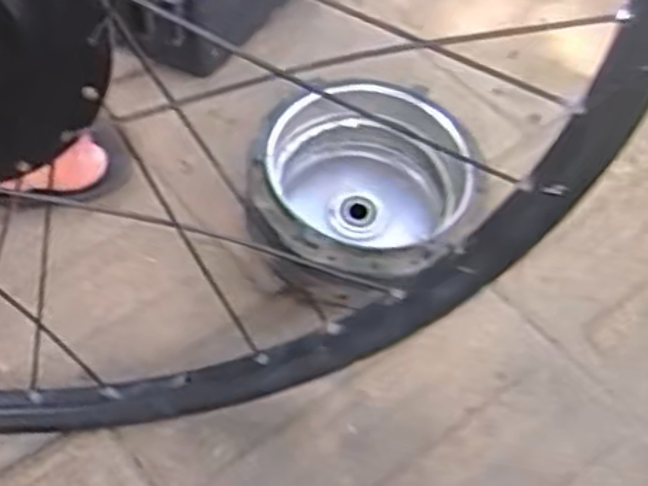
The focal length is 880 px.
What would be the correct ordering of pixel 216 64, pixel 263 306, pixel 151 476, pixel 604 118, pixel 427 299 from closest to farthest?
1. pixel 604 118
2. pixel 427 299
3. pixel 151 476
4. pixel 263 306
5. pixel 216 64

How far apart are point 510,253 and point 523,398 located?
5.98 inches

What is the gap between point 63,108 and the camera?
1.067 ft

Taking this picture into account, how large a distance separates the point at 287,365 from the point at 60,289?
7.58 inches

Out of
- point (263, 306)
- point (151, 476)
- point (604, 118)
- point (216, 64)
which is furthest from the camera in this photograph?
point (216, 64)

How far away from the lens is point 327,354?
1.562 feet

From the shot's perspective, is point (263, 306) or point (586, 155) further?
point (263, 306)

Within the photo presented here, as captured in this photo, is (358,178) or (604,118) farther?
(358,178)

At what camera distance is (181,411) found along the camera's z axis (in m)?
0.509

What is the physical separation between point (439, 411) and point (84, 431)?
0.689 feet

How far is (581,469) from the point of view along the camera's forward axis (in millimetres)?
503

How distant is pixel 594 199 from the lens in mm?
639

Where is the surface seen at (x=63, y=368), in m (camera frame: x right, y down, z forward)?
(-0.162, 0.078, 0.541)

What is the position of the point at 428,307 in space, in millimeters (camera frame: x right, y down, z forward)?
(52, 33, 446)

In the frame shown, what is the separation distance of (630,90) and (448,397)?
245 millimetres

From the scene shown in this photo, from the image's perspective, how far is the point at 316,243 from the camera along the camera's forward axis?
533 millimetres

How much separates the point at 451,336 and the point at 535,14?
1.164 feet

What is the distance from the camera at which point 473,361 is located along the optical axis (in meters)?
0.547

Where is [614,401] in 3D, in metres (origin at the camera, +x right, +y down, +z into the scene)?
(0.174, 0.095, 0.535)

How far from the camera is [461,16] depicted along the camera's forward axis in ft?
2.486

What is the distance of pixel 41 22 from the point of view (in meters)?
0.295

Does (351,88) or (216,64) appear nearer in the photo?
(351,88)

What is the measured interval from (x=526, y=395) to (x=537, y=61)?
1.058 ft
